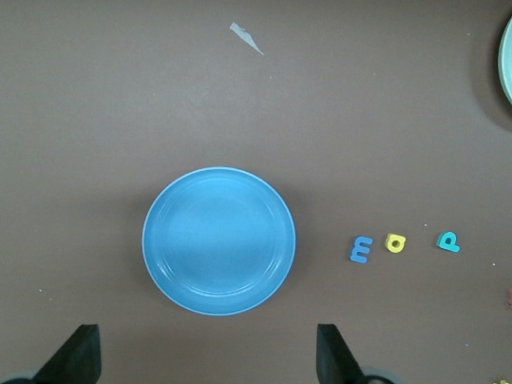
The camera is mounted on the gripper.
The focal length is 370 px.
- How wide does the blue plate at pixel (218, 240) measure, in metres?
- approximately 0.197 metres
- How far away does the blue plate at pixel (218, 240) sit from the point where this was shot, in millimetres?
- approximately 494 millimetres
